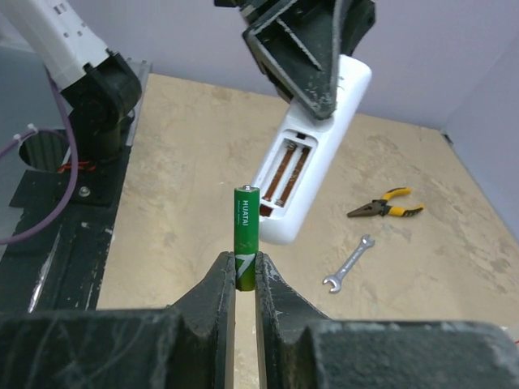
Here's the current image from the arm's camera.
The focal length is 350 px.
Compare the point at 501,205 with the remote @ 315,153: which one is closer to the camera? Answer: The remote @ 315,153
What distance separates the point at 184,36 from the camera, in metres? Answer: 0.693 metres
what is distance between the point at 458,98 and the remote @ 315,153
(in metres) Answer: 0.803 metres
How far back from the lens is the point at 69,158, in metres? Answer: 0.495 metres
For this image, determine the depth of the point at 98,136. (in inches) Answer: 18.0 inches
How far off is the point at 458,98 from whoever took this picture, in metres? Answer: 0.865 metres
